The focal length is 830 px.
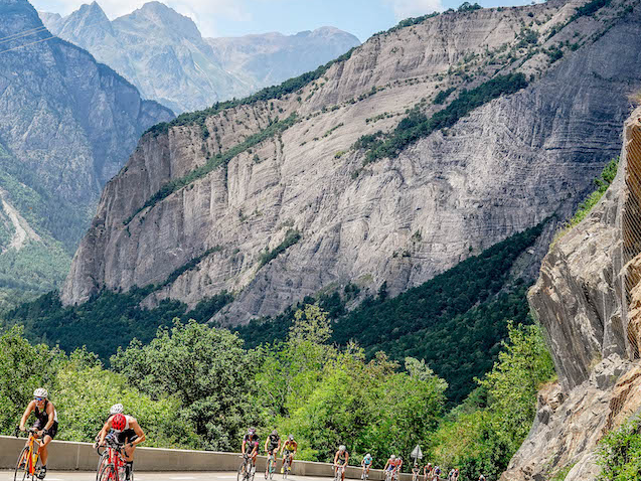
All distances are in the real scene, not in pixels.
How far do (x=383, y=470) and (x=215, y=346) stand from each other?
21792mm

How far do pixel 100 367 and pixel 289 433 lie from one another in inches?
691

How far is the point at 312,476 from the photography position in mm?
45859

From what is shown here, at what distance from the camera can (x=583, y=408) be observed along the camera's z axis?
21.4 m

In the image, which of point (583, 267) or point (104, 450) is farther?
point (583, 267)

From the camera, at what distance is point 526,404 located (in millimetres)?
59077

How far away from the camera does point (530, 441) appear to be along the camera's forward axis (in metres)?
32.1

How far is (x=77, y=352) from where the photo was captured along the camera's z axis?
2814 inches

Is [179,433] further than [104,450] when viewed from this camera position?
Yes

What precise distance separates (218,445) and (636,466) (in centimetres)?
4323

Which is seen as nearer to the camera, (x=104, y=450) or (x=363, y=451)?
(x=104, y=450)

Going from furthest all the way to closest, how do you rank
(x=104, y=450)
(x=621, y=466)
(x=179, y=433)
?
(x=179, y=433) → (x=104, y=450) → (x=621, y=466)

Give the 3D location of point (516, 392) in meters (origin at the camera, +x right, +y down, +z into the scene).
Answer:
(13.45, 10.60, 59.86)

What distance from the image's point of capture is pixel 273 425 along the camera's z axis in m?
68.8

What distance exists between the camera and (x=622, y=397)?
51.5 feet

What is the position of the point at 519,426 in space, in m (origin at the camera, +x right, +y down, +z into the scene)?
(13.59, 12.85, 59.60)

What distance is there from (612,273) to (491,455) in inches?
2406

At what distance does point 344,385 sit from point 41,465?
205ft

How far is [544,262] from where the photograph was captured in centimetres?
2934

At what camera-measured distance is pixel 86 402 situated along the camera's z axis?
47943mm

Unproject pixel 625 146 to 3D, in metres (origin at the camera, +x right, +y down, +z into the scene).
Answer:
(7.20, -2.25, 20.89)

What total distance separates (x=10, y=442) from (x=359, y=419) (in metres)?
57.1

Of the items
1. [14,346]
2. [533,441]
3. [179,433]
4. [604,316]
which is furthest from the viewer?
[14,346]
